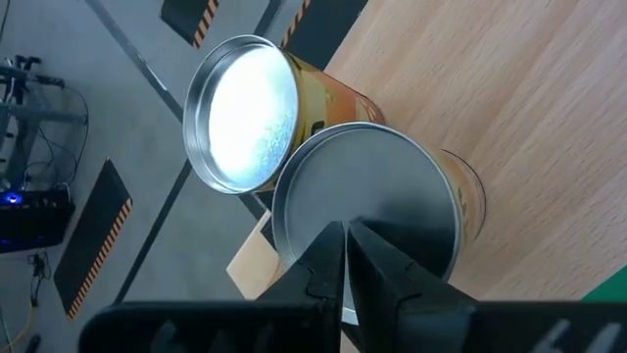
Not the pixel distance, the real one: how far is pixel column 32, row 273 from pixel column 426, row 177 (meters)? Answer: 4.055 meters
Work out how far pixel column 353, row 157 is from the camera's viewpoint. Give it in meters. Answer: 0.112 meters
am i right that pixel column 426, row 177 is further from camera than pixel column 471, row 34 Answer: no
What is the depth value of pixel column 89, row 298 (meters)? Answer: 2.504 meters
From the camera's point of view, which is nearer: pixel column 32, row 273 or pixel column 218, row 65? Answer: pixel column 218, row 65
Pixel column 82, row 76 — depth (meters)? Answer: 2.565 meters
